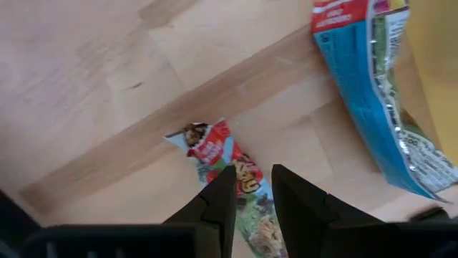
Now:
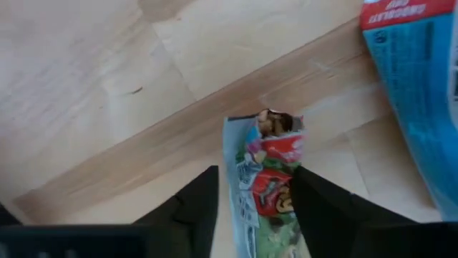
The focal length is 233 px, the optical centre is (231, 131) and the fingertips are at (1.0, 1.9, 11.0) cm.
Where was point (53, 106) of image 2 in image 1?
[61, 102]
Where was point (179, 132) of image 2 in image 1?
[175, 118]
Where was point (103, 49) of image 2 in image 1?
[107, 52]
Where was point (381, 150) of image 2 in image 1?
[335, 127]
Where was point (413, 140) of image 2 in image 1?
[357, 118]
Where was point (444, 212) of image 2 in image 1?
[387, 175]
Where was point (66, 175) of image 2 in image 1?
[70, 165]
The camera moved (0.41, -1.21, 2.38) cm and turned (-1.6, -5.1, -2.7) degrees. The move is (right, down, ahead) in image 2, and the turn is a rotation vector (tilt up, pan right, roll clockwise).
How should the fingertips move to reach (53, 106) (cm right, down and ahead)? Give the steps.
Match in image 1: (61, 102)
Lens distortion: small
With the camera's turn undone = (61, 102) rotated by (1.6, 5.1, 2.7) degrees = (92, 90)
Parallax in x = 92 − 53 = 39 px
Pixels from centre = 92 − 231 = -139 px
Depth = (focal length × move right − pixels from centre × move ahead) ÷ parallax = (233 × 0.41 − (-139) × 2.38) ÷ 39 = (95.53 − (-330.82)) ÷ 39 = 426.35 ÷ 39 = 10.9 cm
Right of the camera ≈ -8.5 cm
Down from the camera ≈ -1.2 cm
From the fingertips = (right, down, depth) − fingertips = (-8.5, -1.2, 10.9) − (1.0, 1.9, 11.0) = (-9.5, -3.1, -0.1) cm
Between the fingers? no
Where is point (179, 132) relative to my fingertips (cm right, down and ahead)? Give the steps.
Match in image 1: (175, 118)
Lens distortion: small
With the camera's turn undone = (175, 118) rotated by (1.6, 5.1, 2.7) degrees = (197, 110)
Parallax in y = 110 − 132 = -22 px
Pixels from centre = 110 − 131 = -21 px
Depth = (focal length × move down − pixels from centre × move ahead) ÷ parallax = (233 × (-1.21) − (-21) × 2.38) ÷ (-22) = (-281.93 − (-49.98)) ÷ (-22) = -231.95 ÷ (-22) = 10.5 cm
Right of the camera = (x − centre x) × depth ÷ focal length = (179 − 231) × 10.5 ÷ 233 = -2.3 cm
Down from the camera = (y − centre y) × depth ÷ focal length = (132 − 131) × 10.5 ÷ 233 = 0.0 cm
From the fingertips = (right, down, depth) − fingertips = (-2.3, 0.0, 10.5) − (1.0, 1.9, 11.0) = (-3.3, -1.9, -0.5) cm
Between the fingers? no
